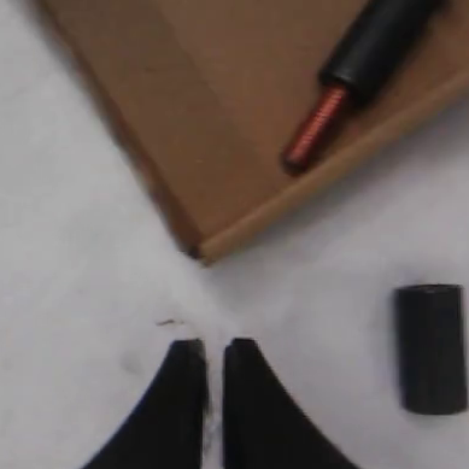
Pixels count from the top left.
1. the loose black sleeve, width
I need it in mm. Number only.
20
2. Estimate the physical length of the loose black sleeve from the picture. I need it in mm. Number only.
36
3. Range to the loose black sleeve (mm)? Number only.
164
